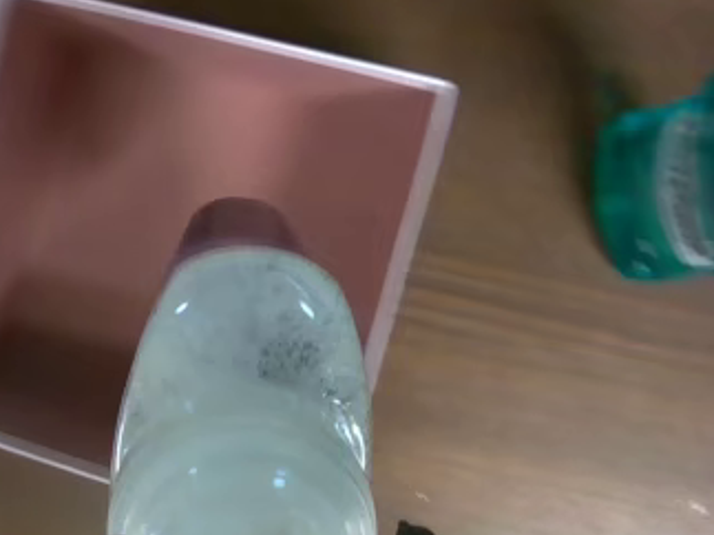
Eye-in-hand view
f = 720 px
1. Which one is farther, camera-wise: the point at [445, 122] or the point at [288, 131]?
Looking at the point at [445, 122] and the point at [288, 131], the one further back is the point at [288, 131].
2. Could you estimate how far the point at [155, 89] is from the camera? Give it in m. A rough figure will do.
The point at [155, 89] lies at roughly 0.37 m from the camera.
3. Compute the depth of the point at [628, 312] in camera coordinates. Give it in m. A rough figure will do.
Looking through the camera, the point at [628, 312] is about 0.38 m away.
4. Tell me how far into the scene the point at [107, 186] sits, measured from the camera. Give it in m. A rough figure will do.
Along the camera's viewing axis, the point at [107, 186] is 0.38 m out.
